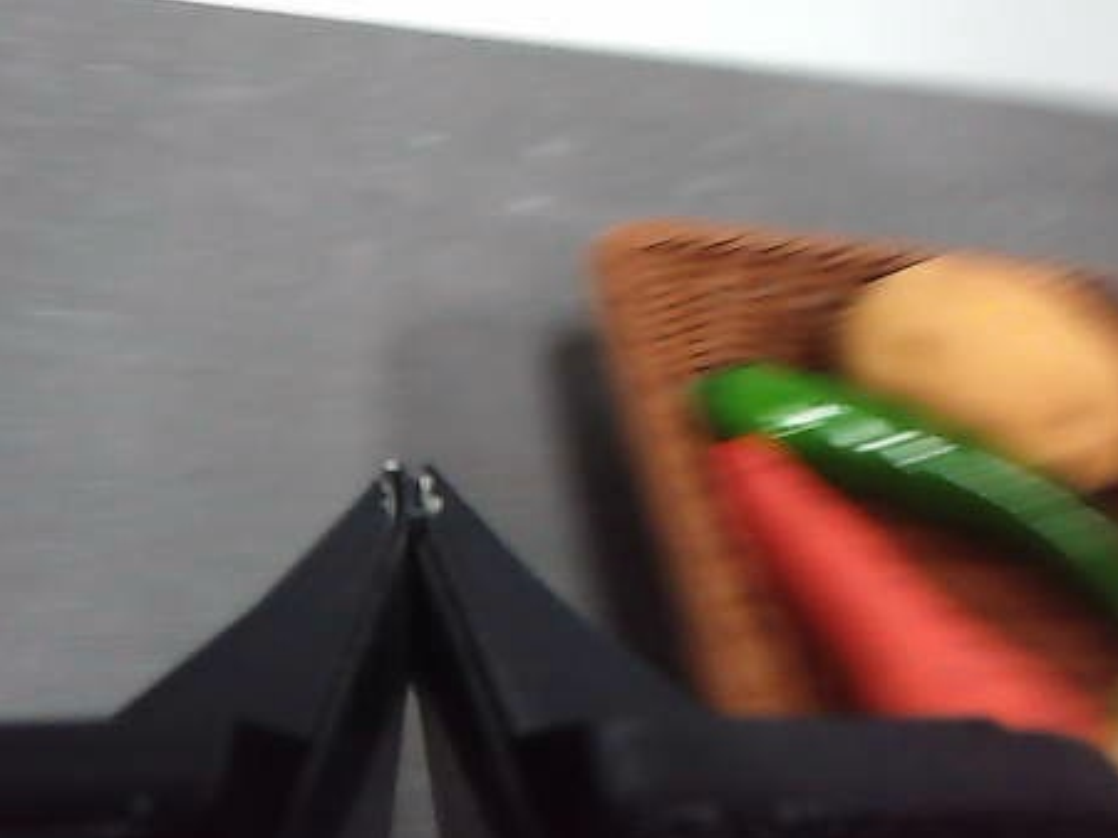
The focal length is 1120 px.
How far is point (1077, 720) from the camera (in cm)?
24.9
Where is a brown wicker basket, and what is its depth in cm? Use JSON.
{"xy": [697, 293], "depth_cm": 39.0}
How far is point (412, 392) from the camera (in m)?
0.391
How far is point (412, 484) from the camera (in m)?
0.123
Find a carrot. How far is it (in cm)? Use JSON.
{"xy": [918, 658], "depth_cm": 25.7}
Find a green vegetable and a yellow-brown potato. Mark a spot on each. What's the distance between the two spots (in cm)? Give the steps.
Green vegetable: at (863, 442), depth ≈ 33.8 cm
Yellow-brown potato: at (1012, 350), depth ≈ 33.5 cm
Gap in the image plane ≈ 5.1 cm
Depth gap = 33.8 - 33.5 = 0.3 cm
Straight-line distance = √(gap in the image plane² + depth gap²) = √(5.1² + 0.3²) = 5.1 cm
